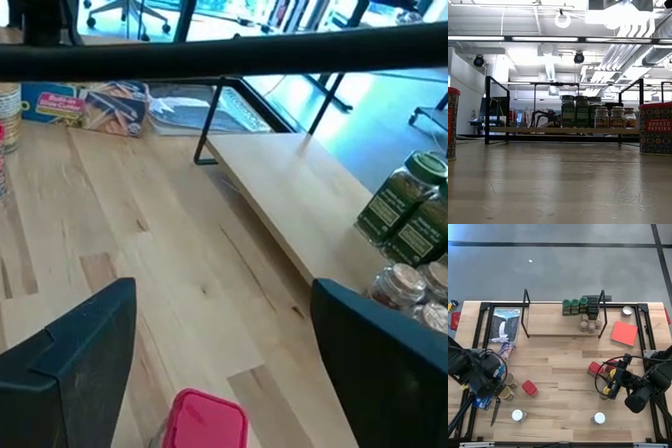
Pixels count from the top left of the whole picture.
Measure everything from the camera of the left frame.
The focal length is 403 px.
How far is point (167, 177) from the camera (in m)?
0.534
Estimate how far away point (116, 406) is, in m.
0.087
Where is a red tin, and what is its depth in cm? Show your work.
Location: (204, 421)
Edges: (166, 418), (248, 418)
Size in the image = 248 - 166 = 82 px
Physical size ~ 5.0 cm
Depth = focal length * physical size / size in the image = 403 * 5.0 / 82 = 24.6 cm
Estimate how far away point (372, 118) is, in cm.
319.6
